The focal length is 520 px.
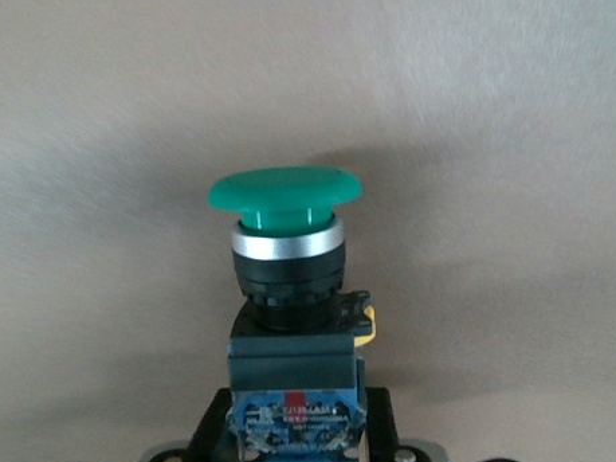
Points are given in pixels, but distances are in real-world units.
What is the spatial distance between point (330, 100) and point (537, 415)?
0.122 m

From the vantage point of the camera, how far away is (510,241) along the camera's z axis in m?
0.155

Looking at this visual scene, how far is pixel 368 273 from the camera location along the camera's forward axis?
0.163 meters

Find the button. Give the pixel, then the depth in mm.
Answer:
(286,202), 126 mm

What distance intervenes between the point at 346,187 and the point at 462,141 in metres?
0.044

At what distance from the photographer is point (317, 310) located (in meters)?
0.136

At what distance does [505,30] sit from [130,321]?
148 mm

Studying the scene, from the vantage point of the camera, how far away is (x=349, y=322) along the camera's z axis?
0.459 feet

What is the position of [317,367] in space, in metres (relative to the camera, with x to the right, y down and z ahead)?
(0.003, 0.035, 0.133)

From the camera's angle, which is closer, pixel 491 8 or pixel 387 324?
pixel 491 8

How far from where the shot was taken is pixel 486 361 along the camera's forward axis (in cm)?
16.5

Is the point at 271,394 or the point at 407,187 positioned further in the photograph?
the point at 407,187

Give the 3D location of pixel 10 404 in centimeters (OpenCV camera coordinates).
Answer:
(-10.7, 6.3, 19.2)

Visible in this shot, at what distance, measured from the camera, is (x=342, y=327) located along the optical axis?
0.137 meters

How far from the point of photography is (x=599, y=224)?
15.0 cm

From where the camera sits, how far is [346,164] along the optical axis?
0.512 feet

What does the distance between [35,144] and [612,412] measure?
0.204 meters
